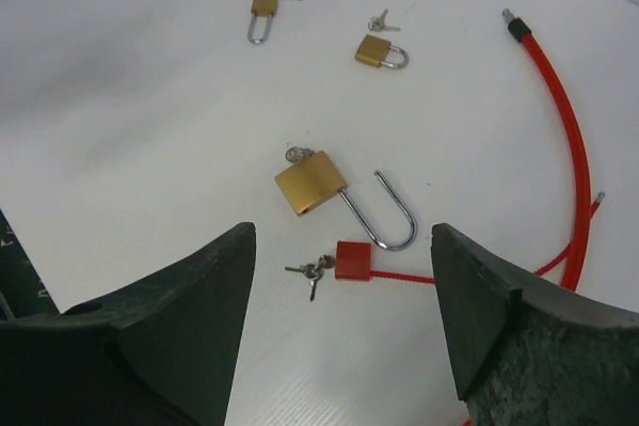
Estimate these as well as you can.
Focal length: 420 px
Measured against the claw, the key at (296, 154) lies left.
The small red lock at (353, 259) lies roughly 22.3 cm from the fingertips.
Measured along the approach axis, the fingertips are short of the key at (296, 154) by 21.2 cm.
